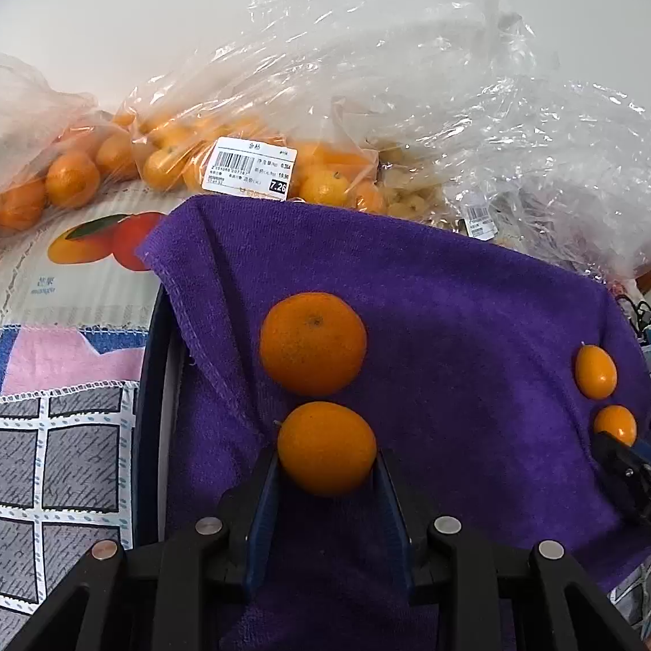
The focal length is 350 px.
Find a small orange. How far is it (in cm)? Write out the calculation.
Location: (327, 448)
Edge pixels: (281, 426), (369, 470)
Size in pixels = √((369 − 281)² + (470 − 426)²) = 98 px
Physical size ≈ 3.1 cm
Distance = focal length × physical size ÷ size in pixels = 350 × 3.1 ÷ 98 = 11.1 cm
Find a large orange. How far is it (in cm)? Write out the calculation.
Location: (311, 337)
Edge pixels: (260, 335), (365, 352)
Size in pixels = √((365 − 260)² + (352 − 335)²) = 106 px
Physical size ≈ 4.0 cm
Distance = focal length × physical size ÷ size in pixels = 350 × 4.0 ÷ 106 = 13.2 cm
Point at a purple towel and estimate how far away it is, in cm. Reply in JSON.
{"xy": [476, 330], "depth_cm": 19.4}
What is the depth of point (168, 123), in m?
0.174
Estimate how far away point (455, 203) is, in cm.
20.1
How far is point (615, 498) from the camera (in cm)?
16.1
